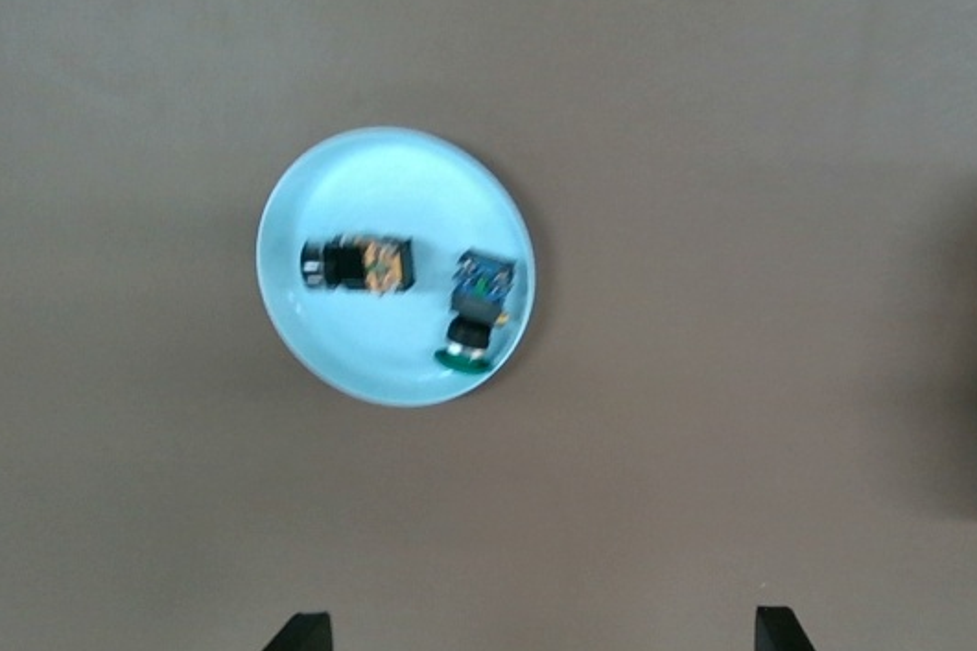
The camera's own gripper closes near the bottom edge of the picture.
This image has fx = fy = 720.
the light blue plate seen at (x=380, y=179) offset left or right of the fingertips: 5.1 in to the left
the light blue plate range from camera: 18.3 in
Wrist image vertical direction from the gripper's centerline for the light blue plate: up
